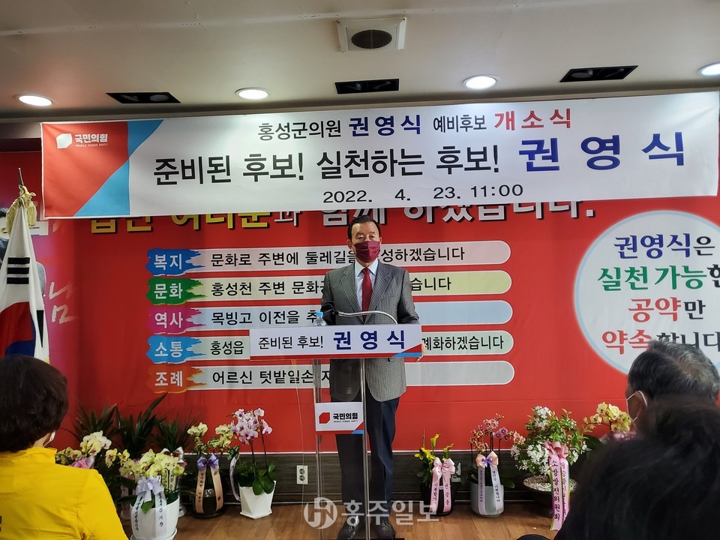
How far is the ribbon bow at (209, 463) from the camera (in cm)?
315.0
